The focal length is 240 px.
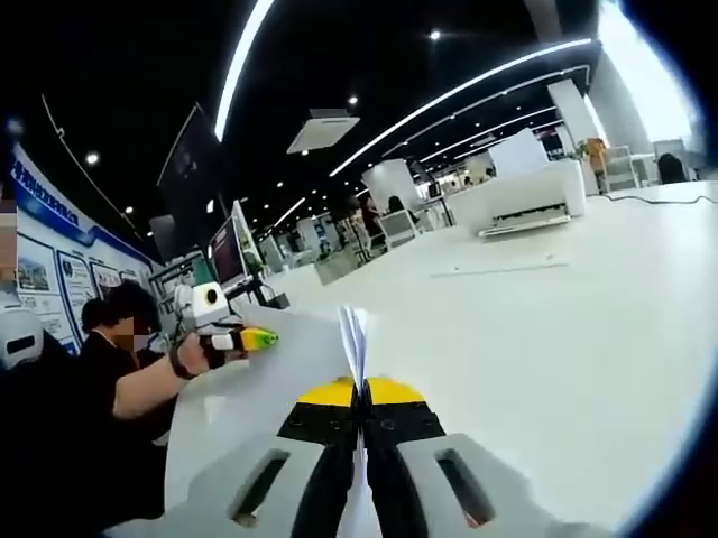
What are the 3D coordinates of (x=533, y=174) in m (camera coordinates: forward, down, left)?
(0.440, -0.247, -0.439)

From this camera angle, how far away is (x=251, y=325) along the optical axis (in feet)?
0.976

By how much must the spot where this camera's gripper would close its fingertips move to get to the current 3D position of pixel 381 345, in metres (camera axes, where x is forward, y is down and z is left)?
(0.171, 0.042, -0.018)

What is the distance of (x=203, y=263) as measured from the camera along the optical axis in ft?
4.755

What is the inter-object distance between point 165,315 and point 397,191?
6.037 metres

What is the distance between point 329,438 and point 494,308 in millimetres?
269

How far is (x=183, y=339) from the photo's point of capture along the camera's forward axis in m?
0.295

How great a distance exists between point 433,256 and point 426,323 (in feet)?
1.318

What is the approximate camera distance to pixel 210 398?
0.956 ft

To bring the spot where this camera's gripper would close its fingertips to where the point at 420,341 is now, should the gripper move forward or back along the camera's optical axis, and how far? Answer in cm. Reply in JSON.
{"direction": "forward", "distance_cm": 14.5}

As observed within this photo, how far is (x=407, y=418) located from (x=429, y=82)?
170.11 inches

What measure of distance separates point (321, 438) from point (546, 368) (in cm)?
17.9

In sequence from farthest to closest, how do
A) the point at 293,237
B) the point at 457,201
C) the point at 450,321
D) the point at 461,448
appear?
the point at 293,237 → the point at 457,201 → the point at 450,321 → the point at 461,448

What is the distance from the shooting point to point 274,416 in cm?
21.6

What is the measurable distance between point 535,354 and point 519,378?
0.102ft

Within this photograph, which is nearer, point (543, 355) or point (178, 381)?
point (543, 355)

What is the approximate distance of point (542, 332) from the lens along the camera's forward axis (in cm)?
17.5

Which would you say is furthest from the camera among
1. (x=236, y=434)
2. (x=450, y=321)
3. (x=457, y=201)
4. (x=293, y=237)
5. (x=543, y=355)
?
(x=293, y=237)

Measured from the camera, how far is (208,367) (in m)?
0.312

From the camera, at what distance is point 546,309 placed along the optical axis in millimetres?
201

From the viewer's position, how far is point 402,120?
12.543 ft

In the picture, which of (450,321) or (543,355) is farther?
(450,321)

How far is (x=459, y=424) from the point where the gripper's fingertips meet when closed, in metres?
0.081

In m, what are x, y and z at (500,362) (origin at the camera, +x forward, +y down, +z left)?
(0.172, 0.081, -0.126)

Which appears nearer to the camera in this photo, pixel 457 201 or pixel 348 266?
pixel 457 201

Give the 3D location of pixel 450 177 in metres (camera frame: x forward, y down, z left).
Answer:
(5.119, -2.292, -2.197)

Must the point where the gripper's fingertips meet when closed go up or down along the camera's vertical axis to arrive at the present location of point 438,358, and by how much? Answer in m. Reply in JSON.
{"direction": "down", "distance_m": 0.034}
